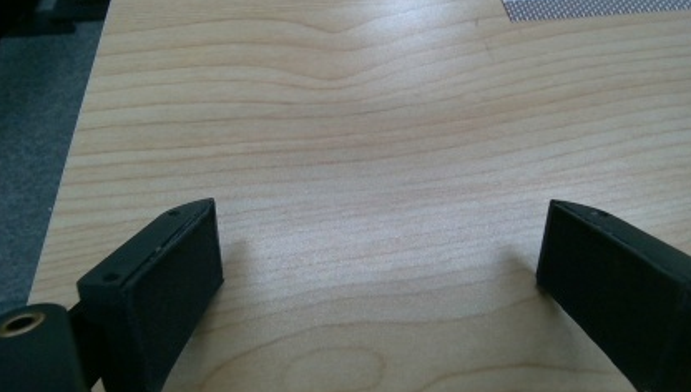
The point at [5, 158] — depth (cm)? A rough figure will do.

93 cm.

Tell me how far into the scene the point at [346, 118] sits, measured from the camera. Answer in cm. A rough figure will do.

12 cm.

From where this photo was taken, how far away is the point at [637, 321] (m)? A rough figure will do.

0.06 m.

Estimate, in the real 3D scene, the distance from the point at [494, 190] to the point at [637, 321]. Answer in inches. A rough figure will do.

2 in.

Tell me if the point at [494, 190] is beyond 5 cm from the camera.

Yes.

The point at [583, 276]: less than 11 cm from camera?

Yes.

